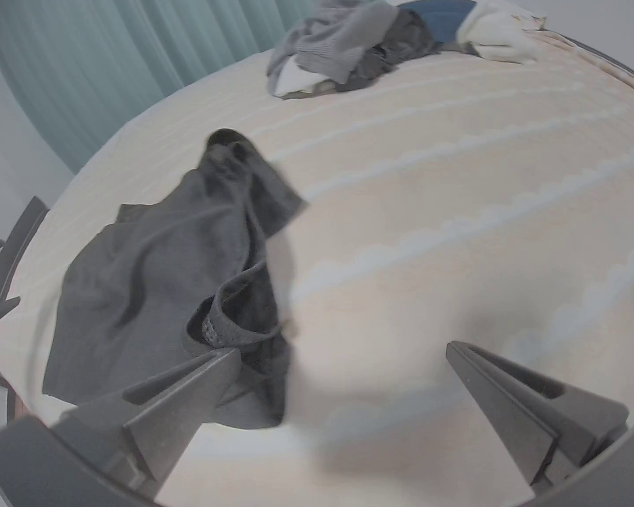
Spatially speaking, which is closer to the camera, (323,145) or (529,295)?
(529,295)

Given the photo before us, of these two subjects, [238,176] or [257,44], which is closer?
[238,176]

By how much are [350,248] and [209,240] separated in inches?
3.69

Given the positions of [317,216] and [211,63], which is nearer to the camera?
[317,216]

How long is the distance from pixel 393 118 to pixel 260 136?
0.159 m

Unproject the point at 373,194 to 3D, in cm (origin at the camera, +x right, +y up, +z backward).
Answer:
(4.0, 4.1, -15.5)

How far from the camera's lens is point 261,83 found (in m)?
0.423

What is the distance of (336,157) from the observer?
0.191m

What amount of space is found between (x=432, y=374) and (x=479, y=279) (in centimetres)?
5.5

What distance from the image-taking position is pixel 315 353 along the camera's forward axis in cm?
11.1

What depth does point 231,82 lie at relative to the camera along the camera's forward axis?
0.552 m

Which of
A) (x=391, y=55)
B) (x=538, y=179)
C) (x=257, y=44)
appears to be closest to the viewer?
(x=538, y=179)

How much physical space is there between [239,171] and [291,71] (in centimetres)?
23.7

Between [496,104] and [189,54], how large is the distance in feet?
5.661

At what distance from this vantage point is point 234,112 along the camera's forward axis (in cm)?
35.4

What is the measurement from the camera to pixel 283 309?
13.0cm

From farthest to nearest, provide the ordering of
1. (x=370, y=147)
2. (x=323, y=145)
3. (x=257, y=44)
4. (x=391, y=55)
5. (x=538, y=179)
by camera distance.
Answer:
(x=257, y=44)
(x=391, y=55)
(x=323, y=145)
(x=370, y=147)
(x=538, y=179)

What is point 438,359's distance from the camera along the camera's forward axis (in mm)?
91

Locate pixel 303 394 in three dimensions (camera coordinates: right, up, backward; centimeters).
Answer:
(-0.7, -6.8, -10.2)

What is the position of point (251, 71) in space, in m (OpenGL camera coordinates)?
(-0.217, 0.555, -0.569)

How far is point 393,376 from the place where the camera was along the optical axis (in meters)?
0.094

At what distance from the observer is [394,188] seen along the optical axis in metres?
0.153

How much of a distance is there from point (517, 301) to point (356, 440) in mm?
102
